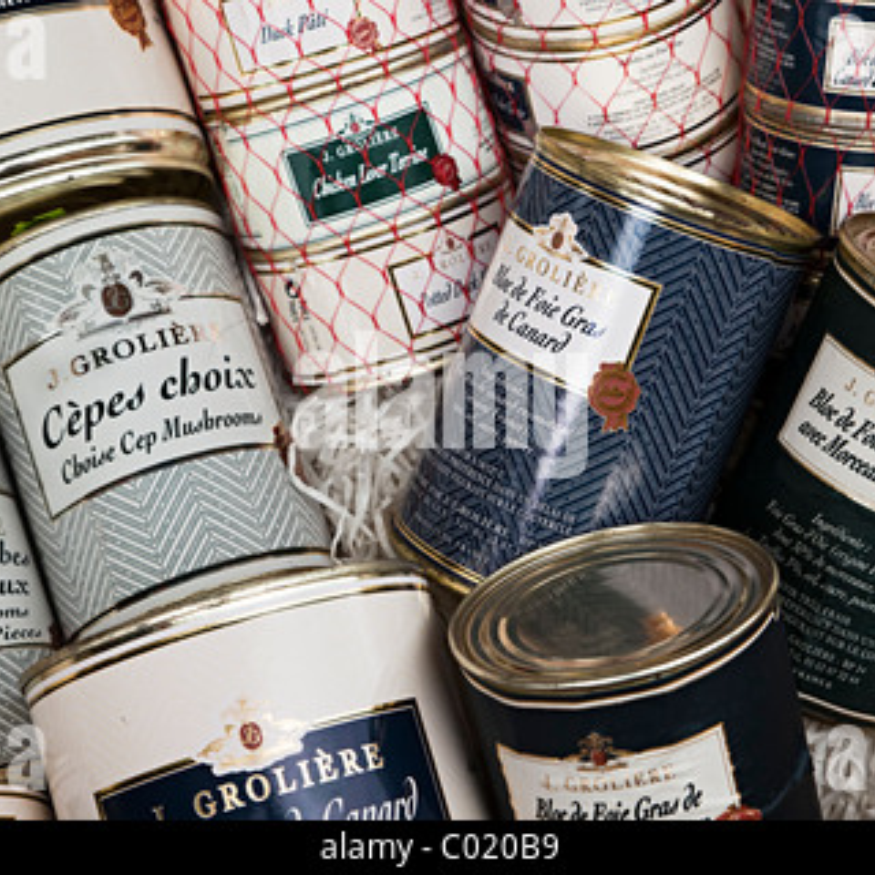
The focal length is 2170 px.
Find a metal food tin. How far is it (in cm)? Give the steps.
Position in the image: (602, 359)
Edges: (444, 583), (723, 184)
Size in the image = sqrt((723 - 444)**2 + (583 - 184)**2) = 487 px
Actual size ~ 11.6 cm
Distance from the camera = focal length * actual size / size in the image = 2170 * 11.6 / 487 = 51.7 cm
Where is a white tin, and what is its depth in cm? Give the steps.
Position in the image: (261, 709)
Edges: (36, 725), (452, 693)
Size in the image = sqrt((452 - 36)**2 + (725 - 693)**2) = 417 px
Actual size ~ 9.2 cm
Distance from the camera = focal length * actual size / size in the image = 2170 * 9.2 / 417 = 47.9 cm
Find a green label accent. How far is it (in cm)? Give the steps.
Position in the image: (365, 165)
Edges: (296, 190), (436, 138)
Size in the image = sqrt((436 - 296)**2 + (190 - 138)**2) = 149 px
Actual size ~ 3.8 cm
Distance from the camera = focal length * actual size / size in the image = 2170 * 3.8 / 149 = 55.3 cm
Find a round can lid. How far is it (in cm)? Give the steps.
Position in the image: (613, 611)
Edges: (452, 646), (775, 572)
Size in the image = sqrt((775 - 452)**2 + (646 - 572)**2) = 331 px
Actual size ~ 7.5 cm
Distance from the camera = focal length * actual size / size in the image = 2170 * 7.5 / 331 = 49.2 cm
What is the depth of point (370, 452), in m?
0.594
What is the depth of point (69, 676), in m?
0.479
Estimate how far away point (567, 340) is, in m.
0.508
